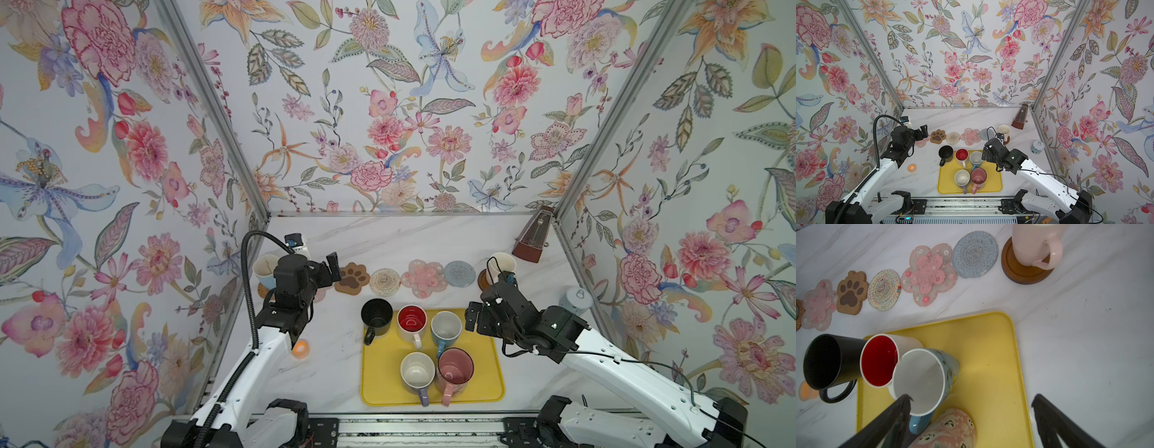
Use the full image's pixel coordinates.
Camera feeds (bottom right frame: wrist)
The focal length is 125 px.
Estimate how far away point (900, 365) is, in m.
0.183
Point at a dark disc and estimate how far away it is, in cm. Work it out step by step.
Pixel: (1015, 272)
Opposite edges: (1002, 251), (1040, 281)
Size in pixels = √((1040 − 1002)² + (281 − 251)²) = 48 px
Physical size ≈ 9.7 cm
Distance from the camera = focal length × physical size ÷ size in pixels = 125 × 9.7 ÷ 48 = 25.3 cm
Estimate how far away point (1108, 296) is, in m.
0.219
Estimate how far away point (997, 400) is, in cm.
23.7
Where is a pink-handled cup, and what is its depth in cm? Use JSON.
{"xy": [1034, 245], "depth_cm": 18.3}
